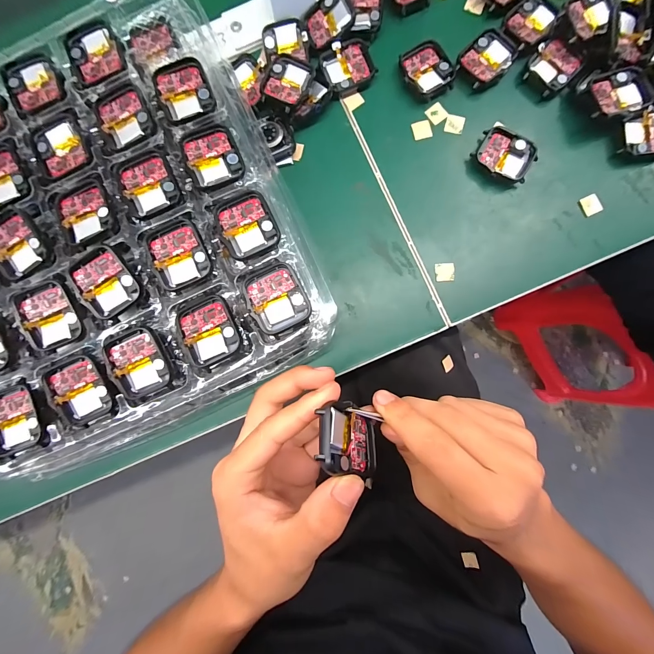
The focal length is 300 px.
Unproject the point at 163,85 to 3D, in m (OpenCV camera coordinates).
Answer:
(-0.117, -0.172, 0.216)

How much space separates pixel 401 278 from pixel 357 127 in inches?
5.53

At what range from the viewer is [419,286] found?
0.255 metres

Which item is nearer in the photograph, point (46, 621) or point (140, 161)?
point (140, 161)

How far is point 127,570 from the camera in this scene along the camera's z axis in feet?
3.155

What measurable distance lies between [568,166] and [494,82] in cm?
9.6

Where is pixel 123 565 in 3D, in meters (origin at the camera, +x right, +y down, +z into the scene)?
(-0.647, 0.758, 0.963)

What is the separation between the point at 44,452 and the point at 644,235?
0.483 metres

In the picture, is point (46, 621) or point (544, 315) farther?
point (46, 621)

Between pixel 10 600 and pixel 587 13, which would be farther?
pixel 10 600

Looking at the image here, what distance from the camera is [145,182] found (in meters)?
0.212

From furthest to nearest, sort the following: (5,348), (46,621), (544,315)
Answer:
(46,621) > (544,315) > (5,348)

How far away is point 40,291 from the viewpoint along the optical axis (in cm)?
20.8

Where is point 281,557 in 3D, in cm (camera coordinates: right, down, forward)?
(-2.4, 12.0, 15.7)

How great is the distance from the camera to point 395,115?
0.871 feet

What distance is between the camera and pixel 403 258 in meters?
0.258

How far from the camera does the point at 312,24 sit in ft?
0.872

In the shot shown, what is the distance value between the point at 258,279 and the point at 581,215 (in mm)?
270

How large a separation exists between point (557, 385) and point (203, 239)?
3.190 feet

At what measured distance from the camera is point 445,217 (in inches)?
10.29

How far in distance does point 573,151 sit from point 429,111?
0.414ft

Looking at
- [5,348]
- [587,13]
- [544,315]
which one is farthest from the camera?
[544,315]

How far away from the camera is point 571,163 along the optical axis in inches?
10.12
